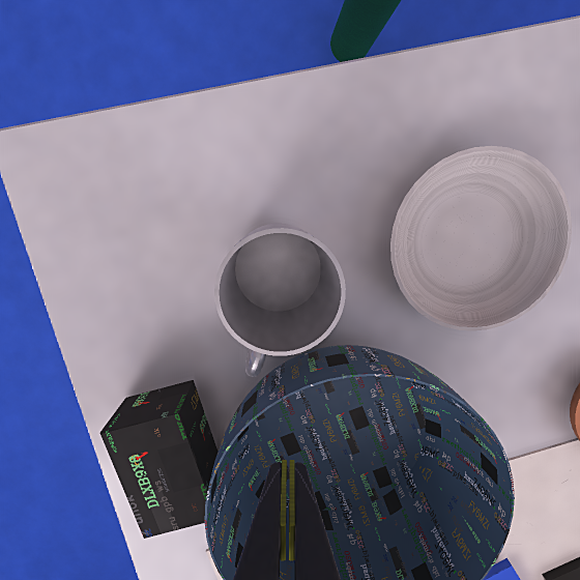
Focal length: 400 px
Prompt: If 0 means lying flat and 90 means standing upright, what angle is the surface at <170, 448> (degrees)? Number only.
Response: 0

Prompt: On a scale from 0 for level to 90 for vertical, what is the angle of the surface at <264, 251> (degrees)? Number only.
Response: 0

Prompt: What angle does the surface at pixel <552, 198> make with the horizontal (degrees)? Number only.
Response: 53

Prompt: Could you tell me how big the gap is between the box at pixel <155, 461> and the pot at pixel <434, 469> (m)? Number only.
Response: 0.009

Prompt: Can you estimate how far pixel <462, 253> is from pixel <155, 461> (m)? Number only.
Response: 0.289

